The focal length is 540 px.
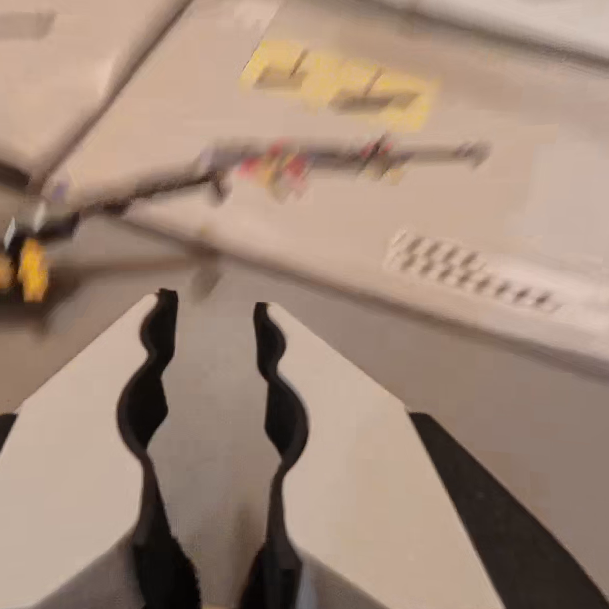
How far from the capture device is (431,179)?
0.936 feet

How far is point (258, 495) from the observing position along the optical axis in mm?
185

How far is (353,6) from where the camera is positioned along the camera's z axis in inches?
14.60

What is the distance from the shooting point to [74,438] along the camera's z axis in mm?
82

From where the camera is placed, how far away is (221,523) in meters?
0.177

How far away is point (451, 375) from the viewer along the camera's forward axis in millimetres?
226

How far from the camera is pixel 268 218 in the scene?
0.257 m

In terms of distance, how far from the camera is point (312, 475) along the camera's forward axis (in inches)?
3.18
